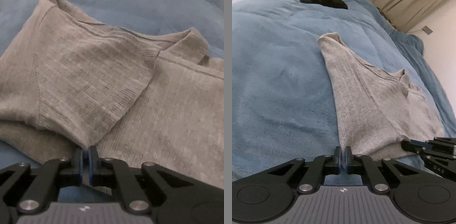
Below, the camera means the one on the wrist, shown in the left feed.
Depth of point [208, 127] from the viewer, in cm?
The depth is 17.8 centimetres.

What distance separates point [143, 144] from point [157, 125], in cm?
It's about 2.3 centimetres.

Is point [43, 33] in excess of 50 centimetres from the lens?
No

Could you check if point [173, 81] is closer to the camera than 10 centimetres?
No

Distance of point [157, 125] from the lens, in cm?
It's roughly 17.7 centimetres from the lens.

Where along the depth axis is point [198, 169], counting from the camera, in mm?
Its depth is about 158 millimetres.

